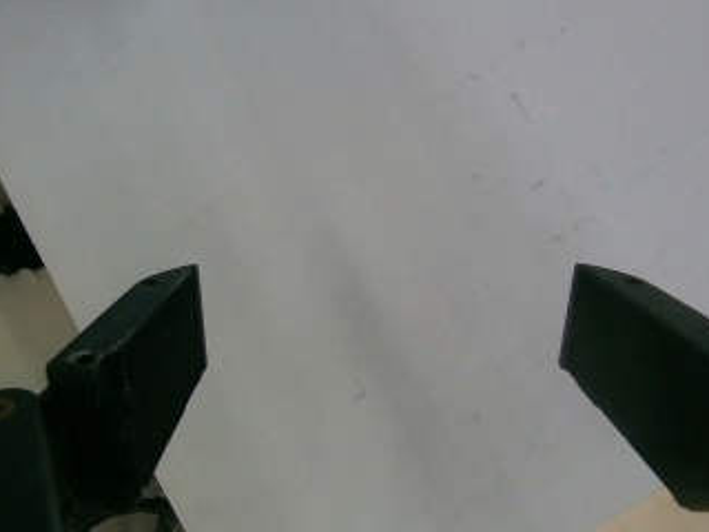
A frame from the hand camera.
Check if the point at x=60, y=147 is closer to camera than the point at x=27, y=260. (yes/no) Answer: yes
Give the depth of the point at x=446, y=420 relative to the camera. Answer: 22.1 centimeters
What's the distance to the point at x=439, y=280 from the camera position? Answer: 22.7 centimeters
